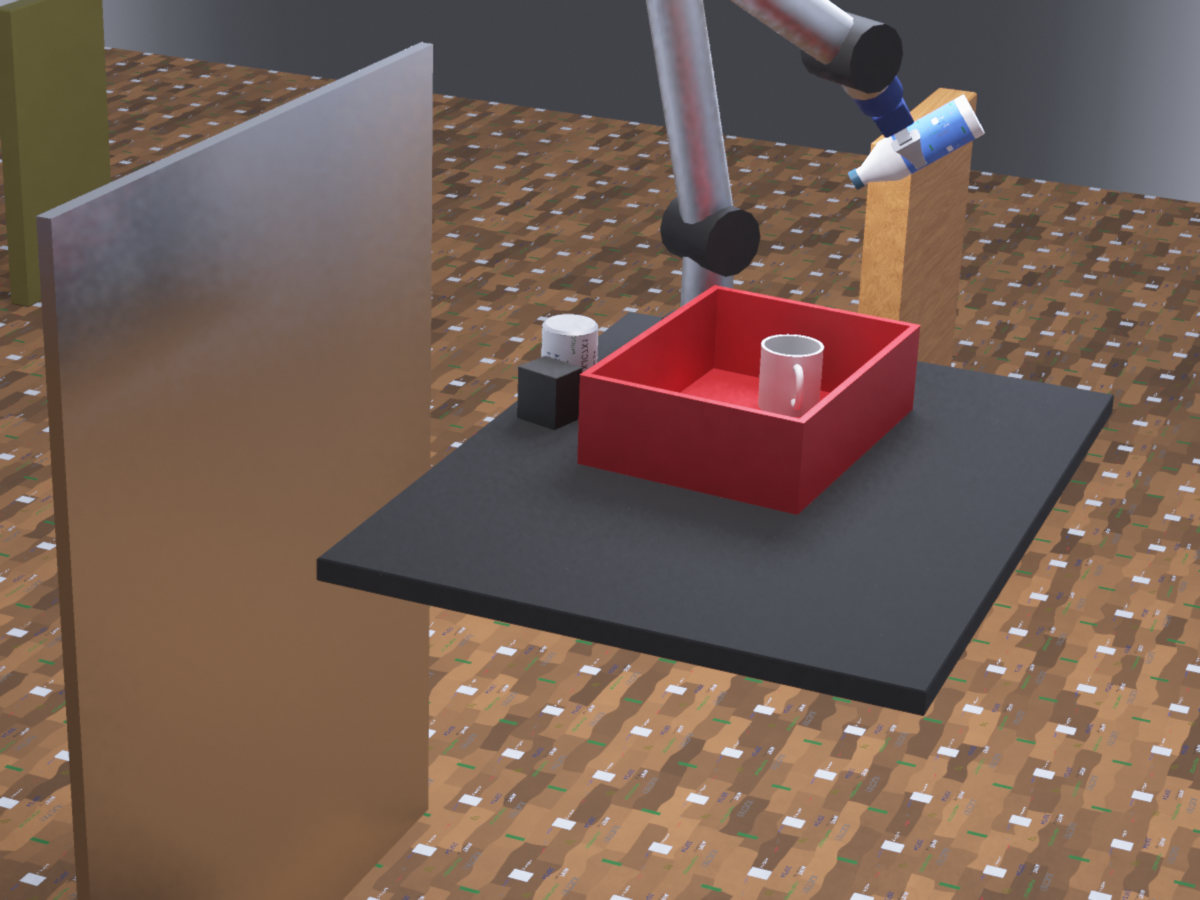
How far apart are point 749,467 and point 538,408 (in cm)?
34.8

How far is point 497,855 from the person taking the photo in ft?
12.963

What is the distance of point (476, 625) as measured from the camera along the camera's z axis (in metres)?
4.703

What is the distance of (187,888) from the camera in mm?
3333

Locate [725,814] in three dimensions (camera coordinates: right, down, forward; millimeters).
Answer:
(212, 614, 4091)

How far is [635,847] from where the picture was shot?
13.080 feet

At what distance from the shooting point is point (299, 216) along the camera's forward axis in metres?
3.284

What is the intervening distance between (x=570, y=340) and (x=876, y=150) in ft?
2.192

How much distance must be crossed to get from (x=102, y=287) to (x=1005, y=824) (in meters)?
1.948

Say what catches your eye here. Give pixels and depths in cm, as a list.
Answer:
- bottle [933, 139]: 354.4 cm
- box [548, 392]: 313.7 cm

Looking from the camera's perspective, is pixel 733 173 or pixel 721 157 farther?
pixel 733 173

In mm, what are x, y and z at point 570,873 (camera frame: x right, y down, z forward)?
(-48, 682, 3909)

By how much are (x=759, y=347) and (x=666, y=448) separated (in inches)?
15.47

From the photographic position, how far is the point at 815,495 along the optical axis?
117.10 inches

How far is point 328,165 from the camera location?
3335 mm

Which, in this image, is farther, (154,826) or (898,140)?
(898,140)

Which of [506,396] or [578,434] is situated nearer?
[578,434]

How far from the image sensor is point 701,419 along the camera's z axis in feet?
9.666
